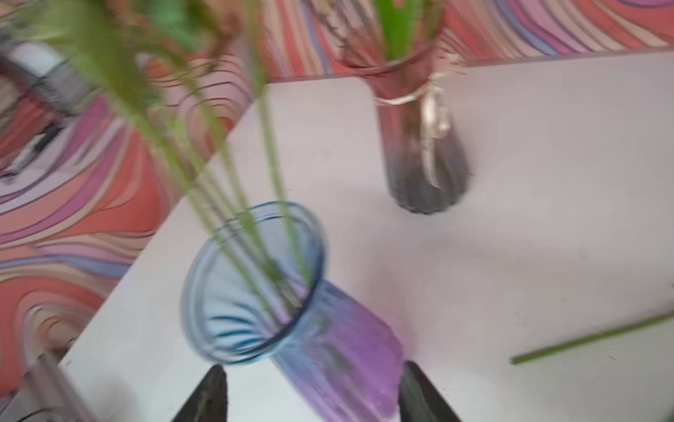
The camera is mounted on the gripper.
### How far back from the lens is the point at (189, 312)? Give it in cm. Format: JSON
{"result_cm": 20.1}

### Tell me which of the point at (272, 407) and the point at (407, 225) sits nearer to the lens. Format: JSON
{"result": "point at (272, 407)"}

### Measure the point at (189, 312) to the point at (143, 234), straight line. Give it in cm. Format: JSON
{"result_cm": 59.6}

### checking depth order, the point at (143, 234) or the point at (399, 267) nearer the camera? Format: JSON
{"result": "point at (399, 267)"}

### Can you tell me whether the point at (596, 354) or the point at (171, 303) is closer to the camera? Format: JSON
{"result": "point at (596, 354)"}

